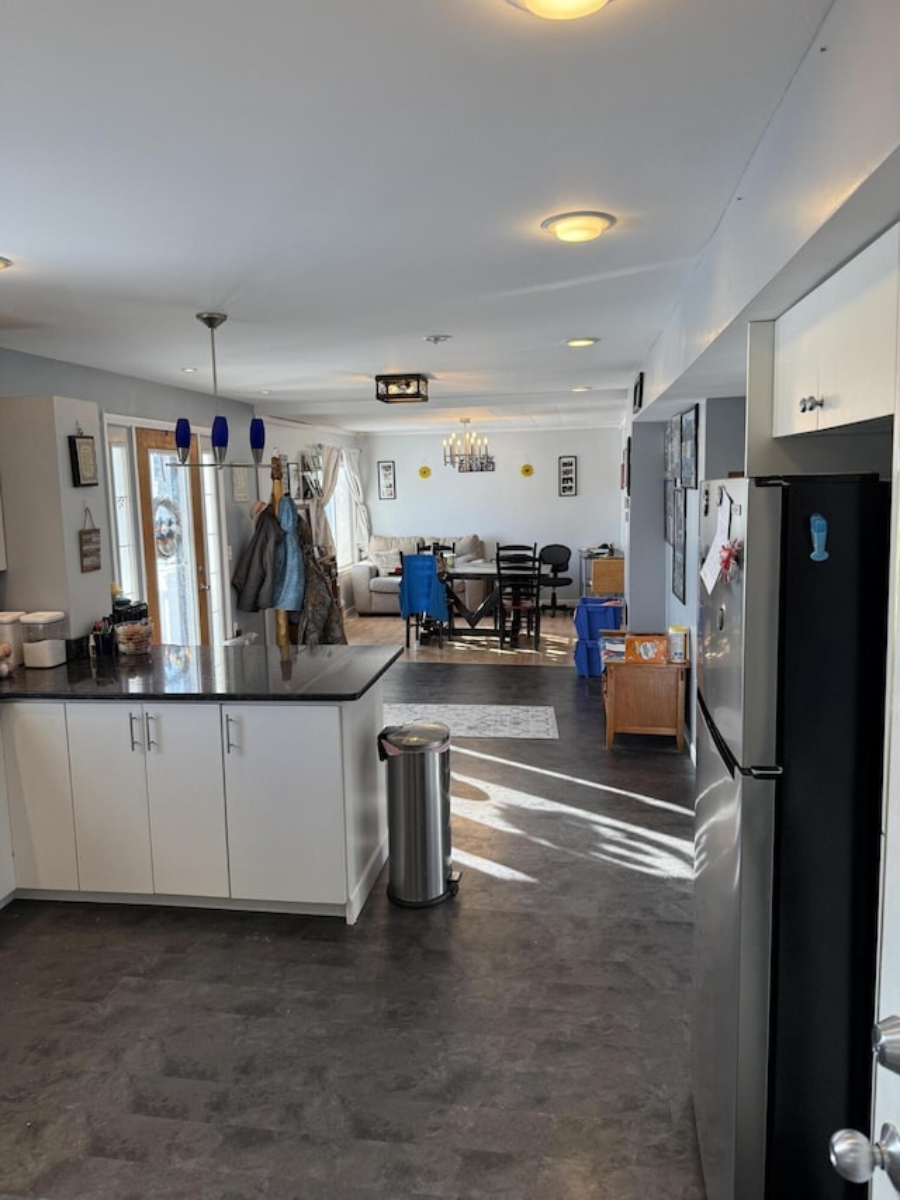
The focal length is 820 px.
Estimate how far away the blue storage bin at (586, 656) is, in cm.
710.2
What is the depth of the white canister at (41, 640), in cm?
365.6
